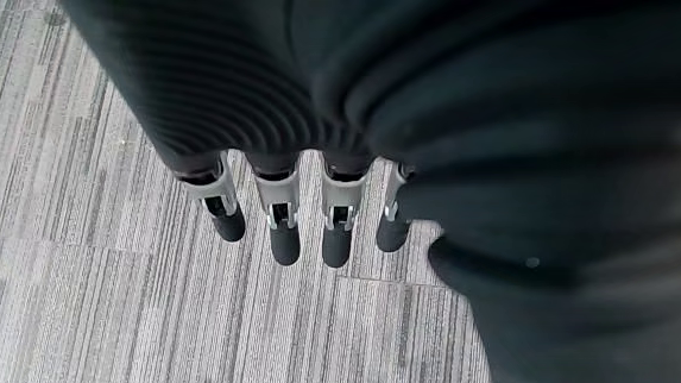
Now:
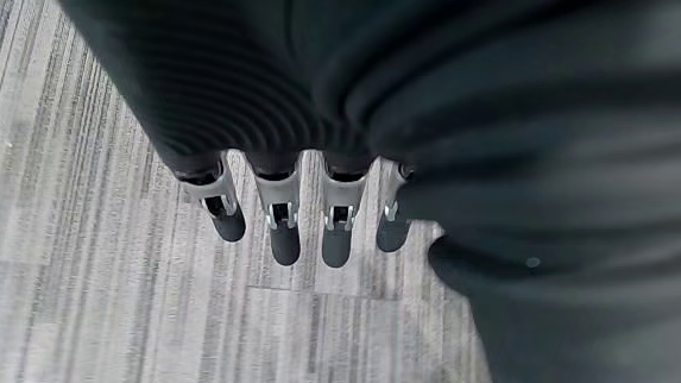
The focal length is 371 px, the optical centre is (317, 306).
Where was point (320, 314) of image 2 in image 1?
[412, 306]
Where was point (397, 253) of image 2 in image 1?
hidden
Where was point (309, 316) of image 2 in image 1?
[400, 308]
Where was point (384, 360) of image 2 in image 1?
[482, 358]
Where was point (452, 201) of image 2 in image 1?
on the gripper
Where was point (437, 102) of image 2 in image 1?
on the gripper
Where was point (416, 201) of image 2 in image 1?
on the gripper
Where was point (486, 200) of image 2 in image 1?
on the gripper
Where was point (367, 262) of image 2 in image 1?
hidden
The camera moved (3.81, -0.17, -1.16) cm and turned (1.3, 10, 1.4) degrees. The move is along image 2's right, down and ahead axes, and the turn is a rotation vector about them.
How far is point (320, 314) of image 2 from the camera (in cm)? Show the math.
Same point in image 1: (412, 306)
Lens distortion: small
Corrected for the turn = (412, 306) rotated by (-1.3, -10, -1.4) degrees = (345, 313)
Parallax in x = 345 − 320 = 25 px
Pixels from centre = 345 − 317 = 28 px
Depth = (focal length × move right − pixels from centre × move ahead) / parallax = (371 × 3.81 − 28 × (-1.16)) / 25 = (1413.51 − (-32.48)) / 25 = 1445.99 / 25 = 57.8 cm
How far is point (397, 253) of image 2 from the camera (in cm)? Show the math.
Same point in image 1: hidden, so can't triangulate
Estimated depth ≈ 60.4 cm
